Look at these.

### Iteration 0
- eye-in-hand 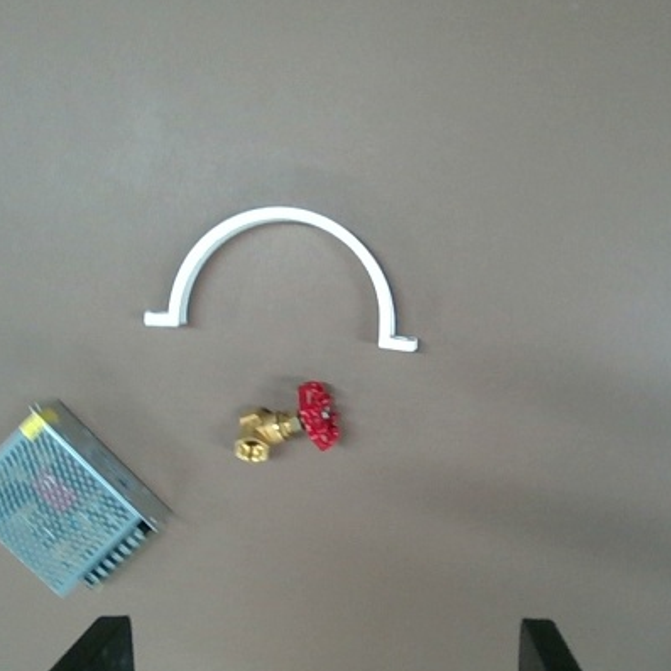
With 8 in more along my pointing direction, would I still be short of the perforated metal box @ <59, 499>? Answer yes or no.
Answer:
Yes.

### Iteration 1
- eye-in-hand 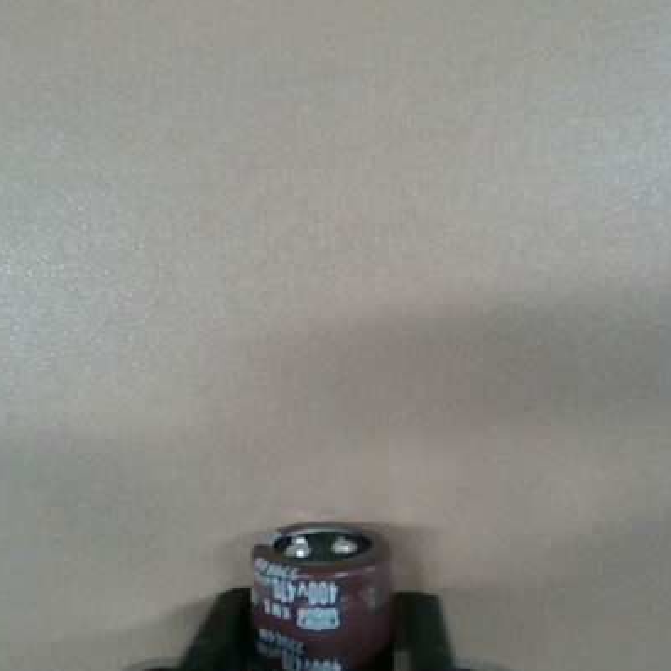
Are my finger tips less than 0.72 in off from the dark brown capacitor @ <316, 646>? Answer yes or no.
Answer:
No.

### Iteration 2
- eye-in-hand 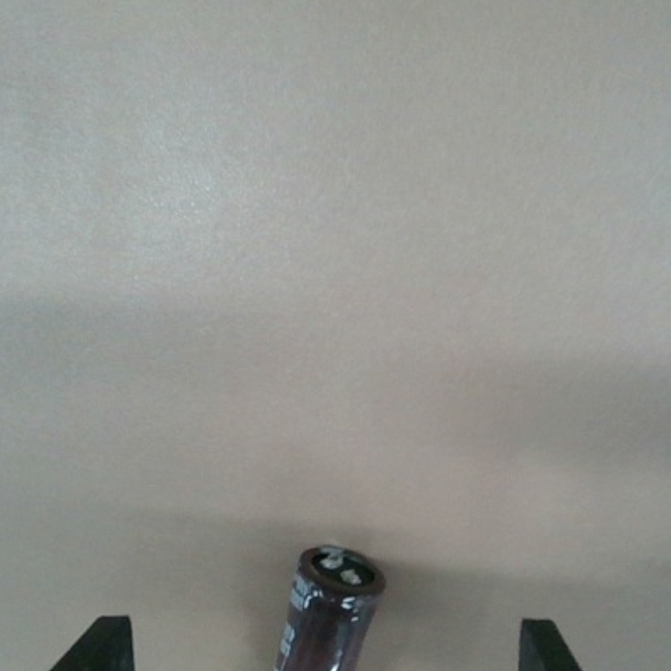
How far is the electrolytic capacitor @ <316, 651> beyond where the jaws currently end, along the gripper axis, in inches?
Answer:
Close to 1.4 in.

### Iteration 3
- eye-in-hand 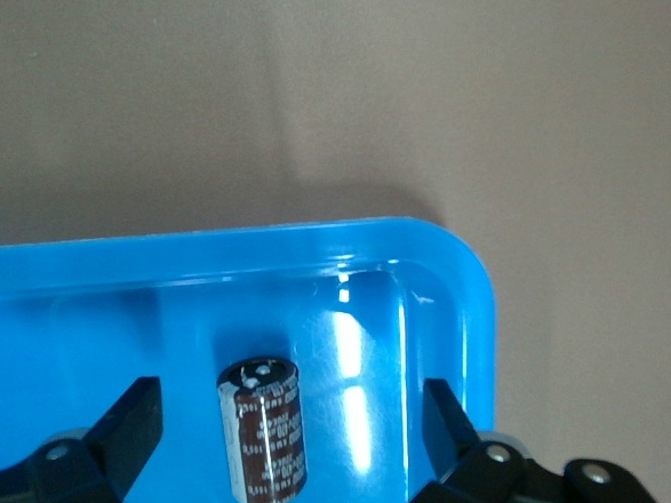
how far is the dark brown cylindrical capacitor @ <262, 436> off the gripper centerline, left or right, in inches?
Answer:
Around 0.4 in to the left.
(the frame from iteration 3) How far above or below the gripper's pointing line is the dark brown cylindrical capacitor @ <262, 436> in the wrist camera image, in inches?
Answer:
Around 0.2 in down, I think.
